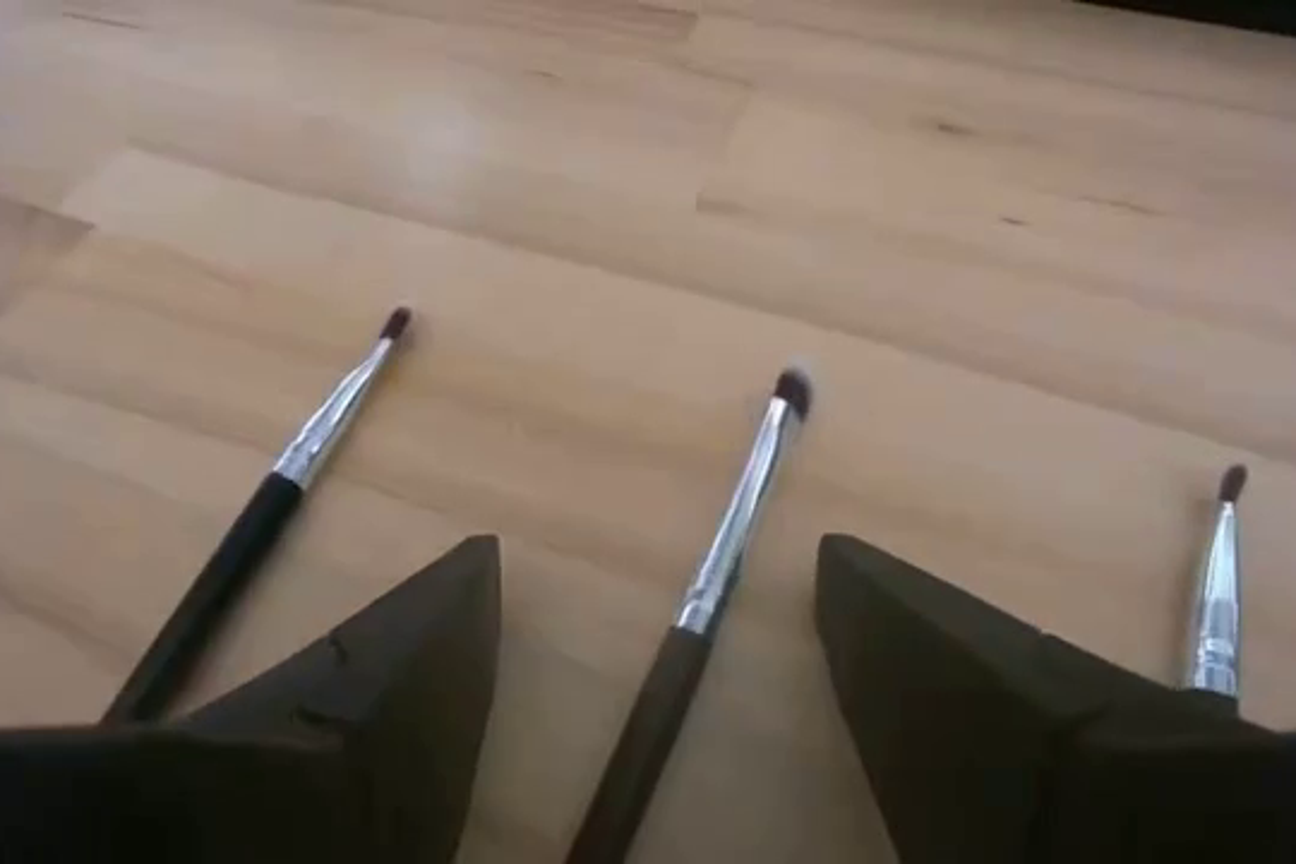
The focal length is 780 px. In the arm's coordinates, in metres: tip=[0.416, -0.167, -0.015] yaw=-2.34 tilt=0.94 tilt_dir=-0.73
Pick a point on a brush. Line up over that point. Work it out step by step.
Brush: at (706, 579)
Spot straight below the gripper: (668, 569)
Gap right in the image ~ 0.005 m
Gap up in the image ~ -0.001 m
Image right, in the arm's axes = (cos(yaw), sin(yaw)) = (cos(-2.34), sin(-2.34)) = (-0.696, -0.718)
Image up, in the arm's axes = (-sin(yaw), cos(yaw)) = (0.718, -0.696)
Move = gap right * image right + gap up * image up = 0.005 * (-0.696, -0.718) + (-0.001) * (0.718, -0.696) = (-0.004, -0.003) m
Goal = tip + move = (0.416, -0.167) + (-0.004, -0.003) = (0.412, -0.170) m
Distance to move = sqrt((-0.004)**2 + (-0.003)**2) = 0.005 m
Lined up before the move (within 0.02 m)? 0.005 < 0.02, so yes
